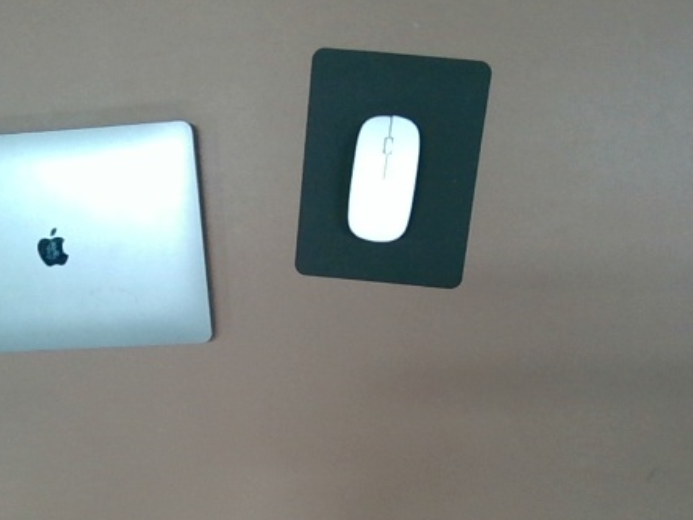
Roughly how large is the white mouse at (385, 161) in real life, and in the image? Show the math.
True size ≈ 11.3 cm
Edge pixels: (375, 241), (392, 116)
Size in the image = √((392 - 375)² + (241 - 116)²) = 126 px
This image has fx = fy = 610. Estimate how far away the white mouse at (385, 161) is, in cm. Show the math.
Depth = focal length × true size / size in the image = 610 × 11.3 / 126 = 54.7 cm
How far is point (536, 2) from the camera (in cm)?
53.6
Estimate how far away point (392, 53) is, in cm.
55.0
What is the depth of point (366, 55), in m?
0.551
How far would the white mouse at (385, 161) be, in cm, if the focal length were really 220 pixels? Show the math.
Depth = focal length × true size / size in the image = 220 × 11.3 / 126 = 19.7 cm
